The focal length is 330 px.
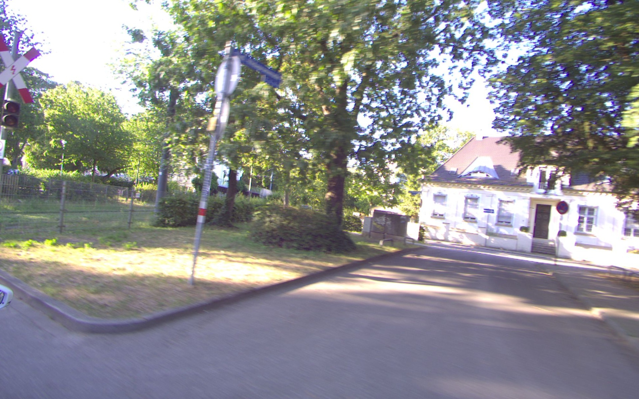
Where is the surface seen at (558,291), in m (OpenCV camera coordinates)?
(6.09, 2.05, 8.41)

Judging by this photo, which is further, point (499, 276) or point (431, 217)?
point (431, 217)

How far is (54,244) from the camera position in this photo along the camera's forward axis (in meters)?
6.51

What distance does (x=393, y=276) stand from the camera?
307 inches

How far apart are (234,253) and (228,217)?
611cm

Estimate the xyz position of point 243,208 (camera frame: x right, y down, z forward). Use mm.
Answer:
(-4564, 29, 19305)

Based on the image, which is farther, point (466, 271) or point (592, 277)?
point (592, 277)

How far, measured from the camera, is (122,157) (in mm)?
26620

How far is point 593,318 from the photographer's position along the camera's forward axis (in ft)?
20.4

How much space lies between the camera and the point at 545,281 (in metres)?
10.00

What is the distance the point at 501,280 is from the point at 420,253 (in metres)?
5.05

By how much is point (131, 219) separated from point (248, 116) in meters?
8.19

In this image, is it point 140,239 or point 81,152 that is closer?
point 140,239

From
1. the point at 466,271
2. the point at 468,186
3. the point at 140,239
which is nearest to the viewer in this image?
the point at 140,239

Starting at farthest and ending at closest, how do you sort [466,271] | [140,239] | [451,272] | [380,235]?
[380,235] → [466,271] → [451,272] → [140,239]

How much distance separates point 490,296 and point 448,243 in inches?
804

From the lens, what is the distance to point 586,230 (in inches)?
1010

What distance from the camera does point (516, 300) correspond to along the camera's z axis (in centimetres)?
688

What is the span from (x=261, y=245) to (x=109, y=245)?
12.5ft

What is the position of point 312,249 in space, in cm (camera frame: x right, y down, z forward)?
(-25, 114, 945)

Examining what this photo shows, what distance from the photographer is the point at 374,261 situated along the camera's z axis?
32.2ft

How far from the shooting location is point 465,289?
292 inches

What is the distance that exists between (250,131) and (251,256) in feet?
9.30
